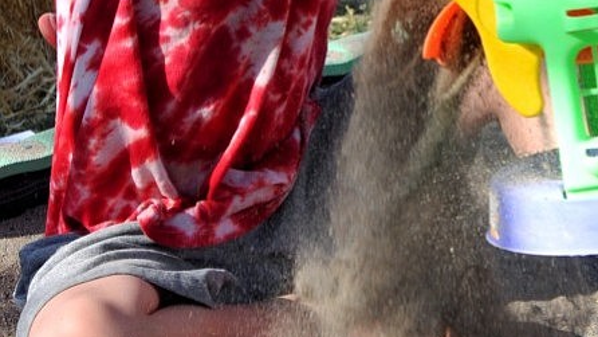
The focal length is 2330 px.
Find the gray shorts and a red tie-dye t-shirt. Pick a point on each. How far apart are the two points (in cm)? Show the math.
Gray shorts: pixel (197, 266), depth ≈ 200.6 cm
Red tie-dye t-shirt: pixel (200, 18), depth ≈ 201.3 cm
Difference in the image plane ≈ 21.3 cm
Depth difference = 201.3 − 200.6 = 0.7 cm
Total distance = √(difference in the image plane² + depth difference²) = √(21.3² + 0.7²) = 21.3 cm
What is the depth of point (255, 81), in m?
2.03
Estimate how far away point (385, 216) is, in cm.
199.9
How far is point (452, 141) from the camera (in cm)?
203.2
